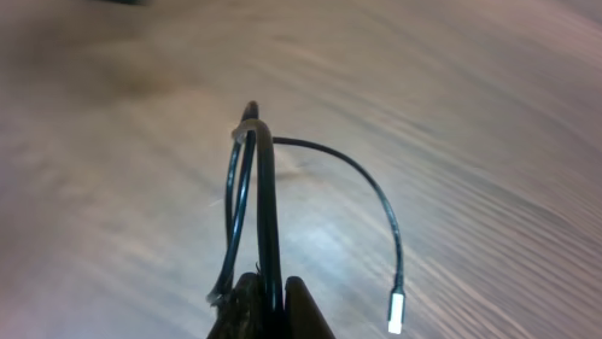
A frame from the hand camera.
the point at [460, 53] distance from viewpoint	46.8 centimetres
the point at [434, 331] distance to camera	38.8 centimetres
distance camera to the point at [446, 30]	47.4 centimetres
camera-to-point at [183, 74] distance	43.6 centimetres
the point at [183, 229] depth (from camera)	39.4 centimetres
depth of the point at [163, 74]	43.4 centimetres
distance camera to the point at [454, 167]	43.1 centimetres
